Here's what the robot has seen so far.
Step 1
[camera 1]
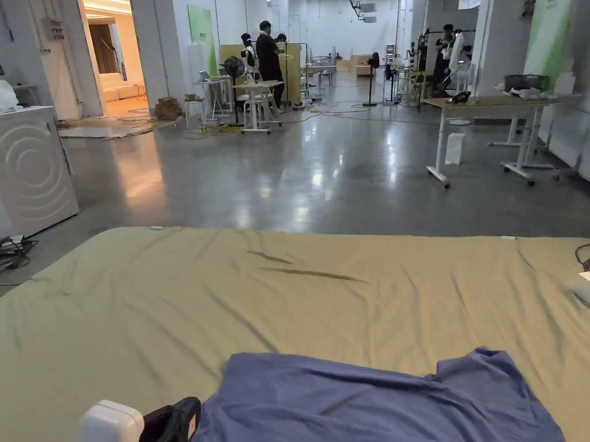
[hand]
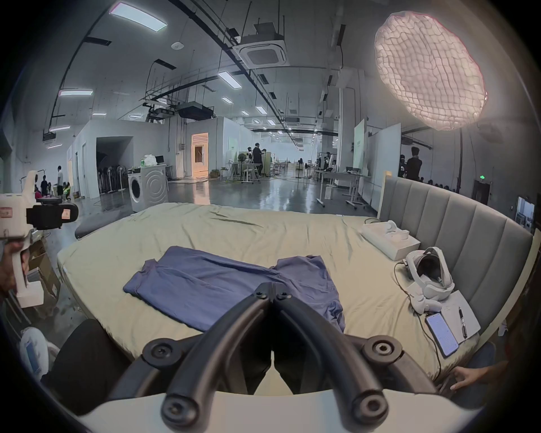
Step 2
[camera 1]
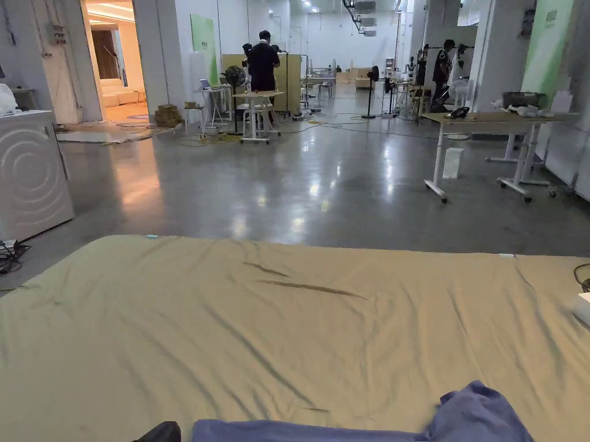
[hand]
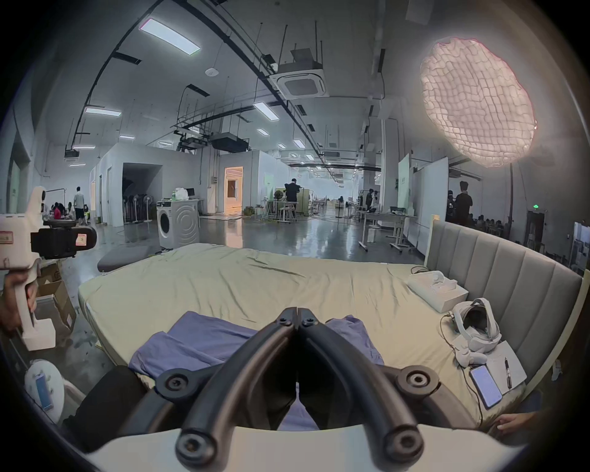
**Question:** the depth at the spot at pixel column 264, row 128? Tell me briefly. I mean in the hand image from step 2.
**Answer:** It's 6.92m away.

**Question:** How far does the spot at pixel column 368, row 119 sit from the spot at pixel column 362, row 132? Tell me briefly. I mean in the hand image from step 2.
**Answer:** Somewhere around 0.74m.

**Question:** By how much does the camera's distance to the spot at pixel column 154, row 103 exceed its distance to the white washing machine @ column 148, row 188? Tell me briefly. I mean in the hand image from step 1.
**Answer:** by 2.07m

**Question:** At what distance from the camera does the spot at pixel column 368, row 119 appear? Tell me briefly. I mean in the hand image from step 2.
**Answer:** 5.80m.

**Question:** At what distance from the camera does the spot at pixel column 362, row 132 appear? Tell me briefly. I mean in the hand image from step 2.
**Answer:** The depth is 6.51m.

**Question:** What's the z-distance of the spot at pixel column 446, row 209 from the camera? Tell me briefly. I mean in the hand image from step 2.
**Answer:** 2.00m.

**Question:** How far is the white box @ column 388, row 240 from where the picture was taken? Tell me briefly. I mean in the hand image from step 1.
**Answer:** Its depth is about 0.63m.

